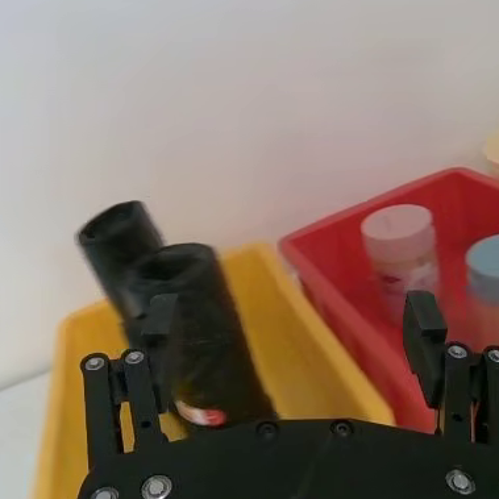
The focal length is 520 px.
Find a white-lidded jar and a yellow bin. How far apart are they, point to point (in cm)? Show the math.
White-lidded jar: pixel (398, 232), depth ≈ 35.8 cm
Yellow bin: pixel (319, 362), depth ≈ 31.7 cm
Gap in the image plane ≈ 10.0 cm
Depth gap = 35.8 - 31.7 = 4.1 cm
Total distance = √(gap in the image plane² + depth gap²) = √(10.0² + 4.1²) = 10.8 cm
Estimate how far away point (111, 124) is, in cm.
43.2
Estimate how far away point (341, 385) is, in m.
0.274
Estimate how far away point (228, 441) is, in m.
0.117
